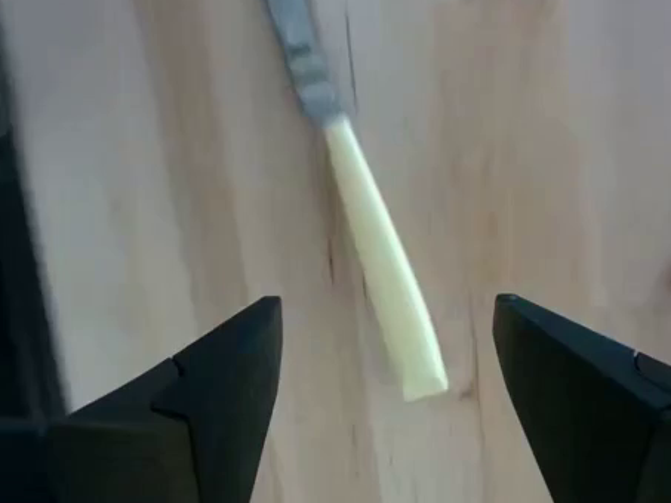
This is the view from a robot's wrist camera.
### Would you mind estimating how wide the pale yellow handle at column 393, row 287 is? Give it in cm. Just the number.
1.7

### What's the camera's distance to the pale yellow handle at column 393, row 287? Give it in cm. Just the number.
19.0

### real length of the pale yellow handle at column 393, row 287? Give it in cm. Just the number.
11.2

